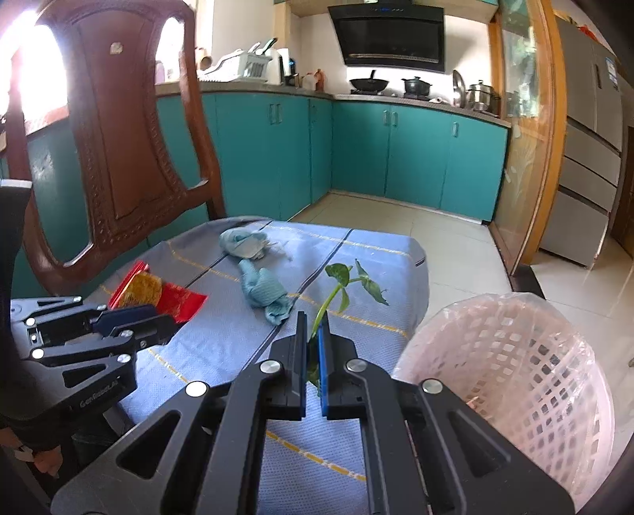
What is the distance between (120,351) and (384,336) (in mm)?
233

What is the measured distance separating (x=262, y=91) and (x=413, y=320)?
1.059 meters

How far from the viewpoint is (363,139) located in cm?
157.3

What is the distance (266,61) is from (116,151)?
100.7 centimetres

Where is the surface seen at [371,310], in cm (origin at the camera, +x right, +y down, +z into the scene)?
(6.7, 6.2, 27.2)

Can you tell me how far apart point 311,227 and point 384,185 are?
142.3 centimetres

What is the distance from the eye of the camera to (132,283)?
0.526 ft

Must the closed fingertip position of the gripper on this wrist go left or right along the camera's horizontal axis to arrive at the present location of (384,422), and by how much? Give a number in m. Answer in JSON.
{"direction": "right", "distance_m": 0.018}

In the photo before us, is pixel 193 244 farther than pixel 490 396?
Yes

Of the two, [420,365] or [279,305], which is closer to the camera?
[420,365]

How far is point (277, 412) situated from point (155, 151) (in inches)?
17.20

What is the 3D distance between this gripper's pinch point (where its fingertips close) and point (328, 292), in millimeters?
175

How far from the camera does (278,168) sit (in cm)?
116.9

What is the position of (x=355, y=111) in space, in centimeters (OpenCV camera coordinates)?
(29.5, -102.5, 148.6)

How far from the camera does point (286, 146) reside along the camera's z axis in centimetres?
117.9

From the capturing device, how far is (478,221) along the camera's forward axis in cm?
150.1

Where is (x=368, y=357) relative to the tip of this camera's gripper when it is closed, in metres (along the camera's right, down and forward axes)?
(0.052, 0.061, 0.088)

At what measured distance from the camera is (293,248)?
392 millimetres

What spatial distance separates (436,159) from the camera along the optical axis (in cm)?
143.2

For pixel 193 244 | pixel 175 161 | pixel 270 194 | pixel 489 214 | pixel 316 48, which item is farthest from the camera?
pixel 316 48

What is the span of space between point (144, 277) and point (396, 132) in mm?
1710

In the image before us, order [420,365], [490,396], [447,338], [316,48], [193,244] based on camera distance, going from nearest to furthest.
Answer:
[420,365], [447,338], [490,396], [193,244], [316,48]

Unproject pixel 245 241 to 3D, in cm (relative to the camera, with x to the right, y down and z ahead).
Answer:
(-10.5, -2.5, 36.6)

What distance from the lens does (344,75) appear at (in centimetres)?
176.1

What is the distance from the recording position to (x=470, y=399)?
0.795 ft

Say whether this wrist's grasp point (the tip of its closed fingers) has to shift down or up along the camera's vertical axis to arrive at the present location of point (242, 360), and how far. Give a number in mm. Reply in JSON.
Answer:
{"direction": "down", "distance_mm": 66}
